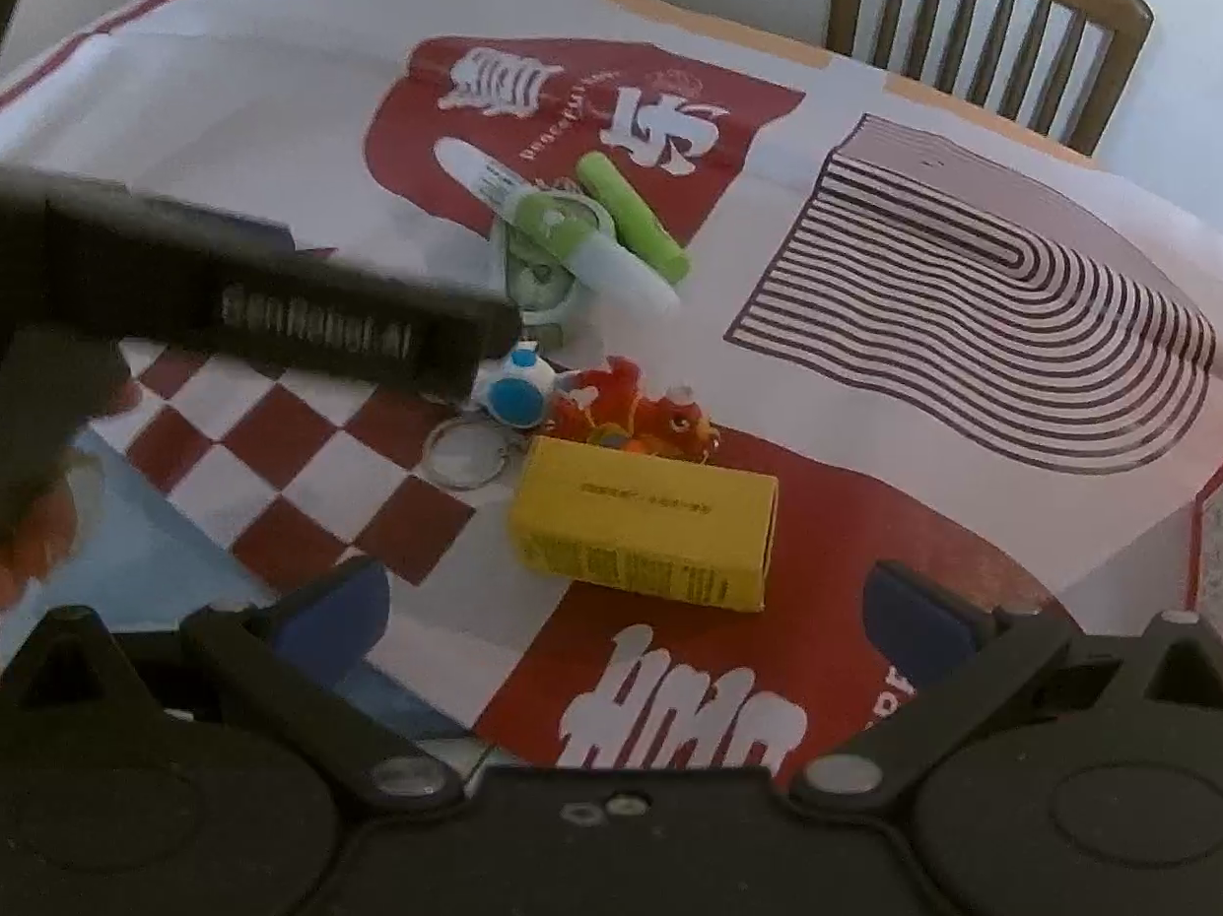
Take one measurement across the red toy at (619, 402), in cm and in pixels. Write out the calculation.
Physical size ≈ 5.2 cm
Edges: (553, 391), (711, 419)
Apparent size = √((711 − 553)² + (419 − 391)²) = 160 px
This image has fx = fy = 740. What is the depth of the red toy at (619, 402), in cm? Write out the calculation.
Distance from the camera = focal length × physical size / apparent size = 740 × 5.2 / 160 = 24.1 cm
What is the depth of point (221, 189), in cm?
34.0
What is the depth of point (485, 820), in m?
0.051
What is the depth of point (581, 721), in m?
0.190
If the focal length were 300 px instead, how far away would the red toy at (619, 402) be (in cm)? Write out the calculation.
Distance from the camera = focal length × physical size / apparent size = 300 × 5.2 / 160 = 9.8 cm
